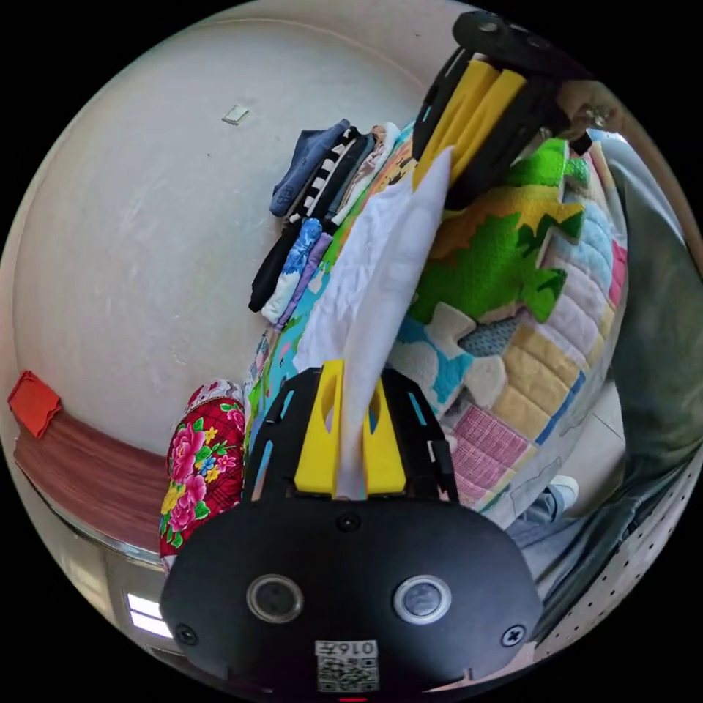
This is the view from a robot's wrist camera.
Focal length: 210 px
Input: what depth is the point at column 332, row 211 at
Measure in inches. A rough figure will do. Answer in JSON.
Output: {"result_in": 25}
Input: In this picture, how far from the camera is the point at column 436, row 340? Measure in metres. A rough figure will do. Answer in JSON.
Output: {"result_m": 0.20}
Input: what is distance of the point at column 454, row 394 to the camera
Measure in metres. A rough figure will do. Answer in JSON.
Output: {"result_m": 0.18}
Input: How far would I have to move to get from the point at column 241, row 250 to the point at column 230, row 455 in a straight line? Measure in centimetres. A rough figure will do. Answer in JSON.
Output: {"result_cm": 95}
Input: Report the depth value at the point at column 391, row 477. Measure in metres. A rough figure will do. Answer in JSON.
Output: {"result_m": 0.06}
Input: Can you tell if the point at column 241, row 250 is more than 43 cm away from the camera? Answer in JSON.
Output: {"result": true}
